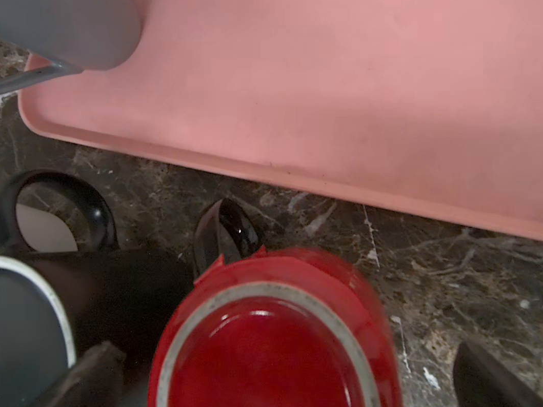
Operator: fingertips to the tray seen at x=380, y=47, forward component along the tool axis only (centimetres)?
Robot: 15.1 centimetres
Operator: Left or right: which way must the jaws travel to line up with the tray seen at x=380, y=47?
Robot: right
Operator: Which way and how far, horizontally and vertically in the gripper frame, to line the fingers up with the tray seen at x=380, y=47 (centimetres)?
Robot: right 5.5 centimetres, then up 5.5 centimetres
